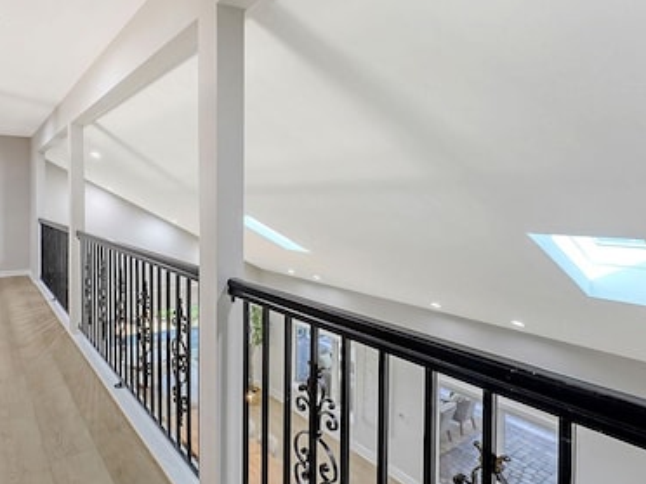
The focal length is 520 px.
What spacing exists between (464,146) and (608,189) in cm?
70

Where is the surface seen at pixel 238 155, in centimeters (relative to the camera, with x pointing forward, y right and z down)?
(181, -30, -30)

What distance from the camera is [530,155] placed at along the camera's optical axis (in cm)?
273

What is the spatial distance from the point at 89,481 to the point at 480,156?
2420 millimetres

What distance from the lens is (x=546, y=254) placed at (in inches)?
151

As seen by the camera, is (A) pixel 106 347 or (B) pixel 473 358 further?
(A) pixel 106 347

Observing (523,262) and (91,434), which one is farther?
(523,262)

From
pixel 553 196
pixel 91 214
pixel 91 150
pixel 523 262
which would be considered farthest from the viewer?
pixel 91 214

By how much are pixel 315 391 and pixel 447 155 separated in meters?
2.00

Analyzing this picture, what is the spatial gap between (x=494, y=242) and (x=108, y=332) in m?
2.76

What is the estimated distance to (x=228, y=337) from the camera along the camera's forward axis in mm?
1768

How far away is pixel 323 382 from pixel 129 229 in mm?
9228

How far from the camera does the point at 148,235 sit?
1007 cm

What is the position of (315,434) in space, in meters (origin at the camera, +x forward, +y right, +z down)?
(1.37, -0.03, 0.51)

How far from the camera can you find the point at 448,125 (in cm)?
273

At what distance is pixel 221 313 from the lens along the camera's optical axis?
177 cm

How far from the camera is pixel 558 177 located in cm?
284

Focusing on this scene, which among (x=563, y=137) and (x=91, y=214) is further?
(x=91, y=214)

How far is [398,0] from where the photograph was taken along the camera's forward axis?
1991 millimetres

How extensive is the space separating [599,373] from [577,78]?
160 inches

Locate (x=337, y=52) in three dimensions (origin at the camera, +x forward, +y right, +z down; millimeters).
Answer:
(2414, 52, -847)

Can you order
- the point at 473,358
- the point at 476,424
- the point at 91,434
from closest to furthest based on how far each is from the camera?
the point at 473,358, the point at 91,434, the point at 476,424

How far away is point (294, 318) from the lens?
143 cm
